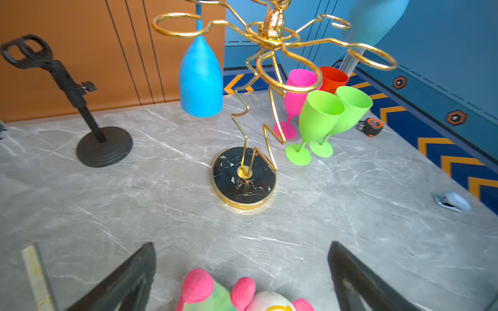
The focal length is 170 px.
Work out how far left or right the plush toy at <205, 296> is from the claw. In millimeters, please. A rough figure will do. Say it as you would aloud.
Forty-eight millimetres left

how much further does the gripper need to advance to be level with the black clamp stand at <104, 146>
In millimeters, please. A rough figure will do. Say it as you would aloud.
Three hundred ten millimetres

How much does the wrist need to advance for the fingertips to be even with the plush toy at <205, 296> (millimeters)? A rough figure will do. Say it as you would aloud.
Sixty-six millimetres

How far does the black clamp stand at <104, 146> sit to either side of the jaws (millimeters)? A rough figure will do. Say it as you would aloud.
Three hundred fifteen millimetres left

